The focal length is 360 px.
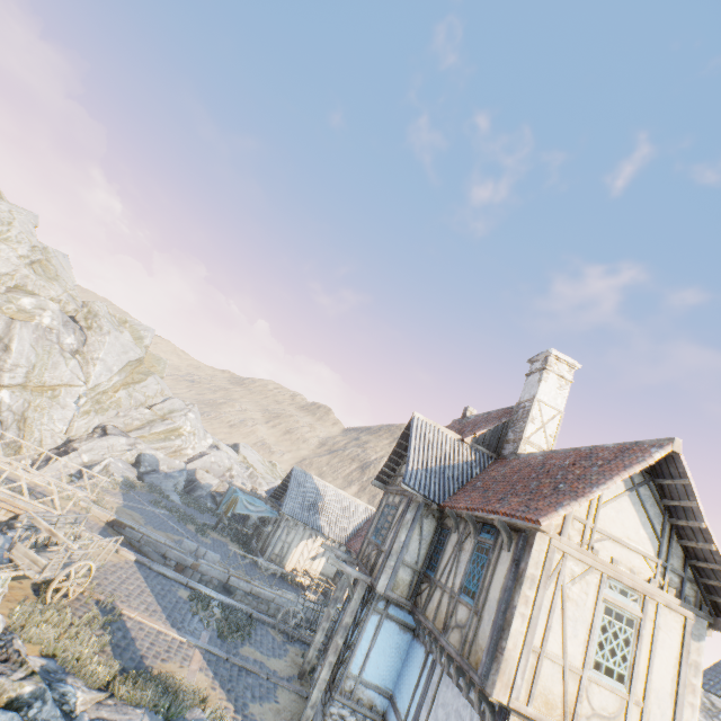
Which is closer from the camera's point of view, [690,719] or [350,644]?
[690,719]

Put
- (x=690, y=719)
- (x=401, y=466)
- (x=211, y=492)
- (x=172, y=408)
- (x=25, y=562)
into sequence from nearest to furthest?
1. (x=690, y=719)
2. (x=25, y=562)
3. (x=401, y=466)
4. (x=211, y=492)
5. (x=172, y=408)

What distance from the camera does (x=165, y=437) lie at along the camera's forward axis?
3447 cm

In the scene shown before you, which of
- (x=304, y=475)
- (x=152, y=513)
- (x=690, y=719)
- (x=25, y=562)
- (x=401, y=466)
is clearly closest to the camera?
(x=690, y=719)

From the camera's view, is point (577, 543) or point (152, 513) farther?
point (152, 513)

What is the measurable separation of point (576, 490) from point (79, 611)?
13258 millimetres

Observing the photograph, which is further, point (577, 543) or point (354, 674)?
point (354, 674)

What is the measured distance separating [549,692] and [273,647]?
10915mm

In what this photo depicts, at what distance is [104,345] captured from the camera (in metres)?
34.3

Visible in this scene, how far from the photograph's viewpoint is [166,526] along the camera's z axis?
21156mm

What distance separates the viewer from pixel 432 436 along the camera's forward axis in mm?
14047

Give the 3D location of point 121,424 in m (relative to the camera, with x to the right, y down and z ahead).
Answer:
(-22.14, 5.89, 33.34)

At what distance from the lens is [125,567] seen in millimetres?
13828

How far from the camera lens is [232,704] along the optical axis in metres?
9.55

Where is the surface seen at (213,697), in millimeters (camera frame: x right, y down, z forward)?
(-3842, 8818, 9422)

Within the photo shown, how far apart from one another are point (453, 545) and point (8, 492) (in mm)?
16739

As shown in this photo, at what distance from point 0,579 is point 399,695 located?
10.5 metres

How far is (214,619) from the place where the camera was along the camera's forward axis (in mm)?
13461

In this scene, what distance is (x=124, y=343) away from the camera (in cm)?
3669

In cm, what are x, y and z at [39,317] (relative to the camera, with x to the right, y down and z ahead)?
(-2691, -364, 3027)

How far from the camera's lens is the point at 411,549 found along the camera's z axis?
11219 mm

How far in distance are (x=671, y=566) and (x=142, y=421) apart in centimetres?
3871

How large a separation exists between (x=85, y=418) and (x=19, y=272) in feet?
43.3
